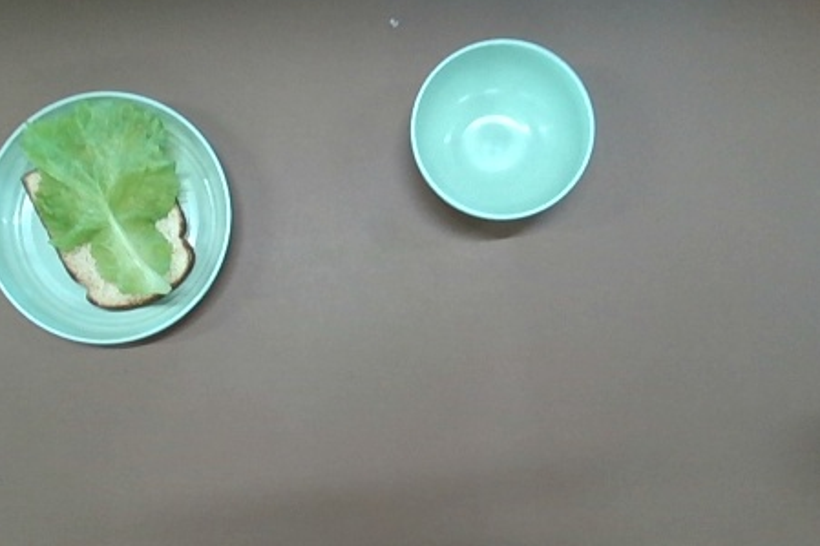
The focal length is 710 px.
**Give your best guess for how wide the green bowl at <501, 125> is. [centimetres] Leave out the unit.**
13.3

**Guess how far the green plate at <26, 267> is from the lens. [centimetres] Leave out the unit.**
56.4

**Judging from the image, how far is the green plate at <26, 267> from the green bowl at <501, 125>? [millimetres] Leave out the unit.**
395

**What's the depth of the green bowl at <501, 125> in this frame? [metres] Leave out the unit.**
0.559

